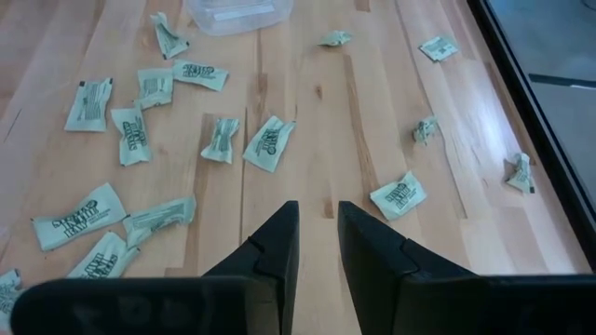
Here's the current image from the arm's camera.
[request] Depth check: which is nearer the camera, the surface at (169, 83) or the surface at (177, 273)? Tell me briefly.
[reply] The surface at (177, 273) is closer to the camera.
[request] Depth check: which is nearer the camera, the surface at (20, 72) or the surface at (567, 127)? Tell me briefly.
[reply] The surface at (20, 72) is closer to the camera.
[request] Depth check: which is nearer the camera, the surface at (325, 106) or the surface at (223, 169)? Tell me briefly.
[reply] The surface at (223, 169) is closer to the camera.
[request] How far is the surface at (423, 106) from where the picture was taken? Tell me briefly.
[reply] Close to 376 mm.
[request] What's the length of the vector from the surface at (169, 83) to the surface at (20, 72)? Tell me briefly.
[reply] I'd say 142 mm.
[request] Between the surface at (223, 169) and the surface at (567, 127), what's the distance? Tell me briefly.
[reply] My estimate is 2239 mm.
